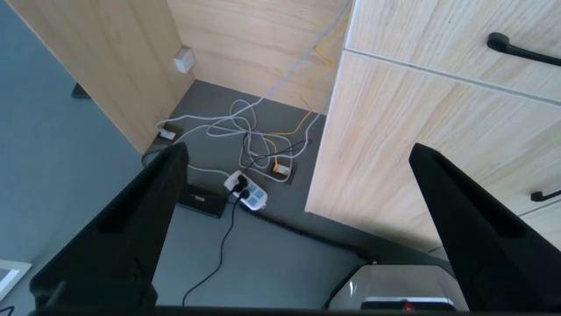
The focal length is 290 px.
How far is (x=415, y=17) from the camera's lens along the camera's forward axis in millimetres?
342

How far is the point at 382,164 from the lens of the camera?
0.616m

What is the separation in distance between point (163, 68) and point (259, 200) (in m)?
0.608

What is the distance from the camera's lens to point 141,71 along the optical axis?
98.8 centimetres

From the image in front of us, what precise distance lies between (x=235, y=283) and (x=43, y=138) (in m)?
0.941

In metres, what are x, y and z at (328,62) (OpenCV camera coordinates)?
(0.155, -0.331, 0.982)

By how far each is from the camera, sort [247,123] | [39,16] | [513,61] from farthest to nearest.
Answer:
[247,123], [39,16], [513,61]

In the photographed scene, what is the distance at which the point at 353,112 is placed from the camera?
51.2cm

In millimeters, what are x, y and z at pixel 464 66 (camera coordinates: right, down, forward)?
(233, -121, 374)

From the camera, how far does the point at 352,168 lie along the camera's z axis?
0.668 metres

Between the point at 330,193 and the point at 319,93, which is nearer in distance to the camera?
the point at 330,193

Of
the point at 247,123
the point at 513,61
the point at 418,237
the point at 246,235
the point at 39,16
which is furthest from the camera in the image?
the point at 247,123

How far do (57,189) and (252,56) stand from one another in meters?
0.852

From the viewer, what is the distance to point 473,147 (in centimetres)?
48.9

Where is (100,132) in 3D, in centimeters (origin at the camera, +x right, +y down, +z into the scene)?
(-72.5, -11.5, 115.6)

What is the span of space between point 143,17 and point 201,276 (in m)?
0.852

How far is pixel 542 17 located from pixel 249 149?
0.922m

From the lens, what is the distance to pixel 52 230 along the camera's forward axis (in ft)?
3.192

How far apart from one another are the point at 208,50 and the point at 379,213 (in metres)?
0.856

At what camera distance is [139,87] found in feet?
3.300

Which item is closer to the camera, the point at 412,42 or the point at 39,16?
the point at 412,42

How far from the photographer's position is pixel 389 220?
83.4cm

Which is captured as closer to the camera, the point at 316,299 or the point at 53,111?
the point at 316,299
